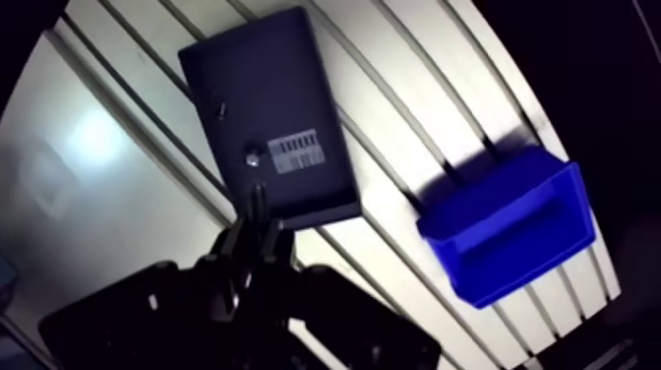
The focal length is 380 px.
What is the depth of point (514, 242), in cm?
39.3
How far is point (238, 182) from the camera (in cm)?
38.9
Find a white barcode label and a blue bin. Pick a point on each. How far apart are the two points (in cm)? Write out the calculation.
White barcode label: pixel (297, 154), depth ≈ 37.5 cm
Blue bin: pixel (510, 225), depth ≈ 40.2 cm
Offset in the image plane ≈ 25.6 cm
Depth offset = 40.2 - 37.5 = 2.7 cm
Distance = √(offset in the image plane² + depth offset²) = √(25.6² + 2.7²) = 25.7 cm
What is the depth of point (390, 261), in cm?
42.7
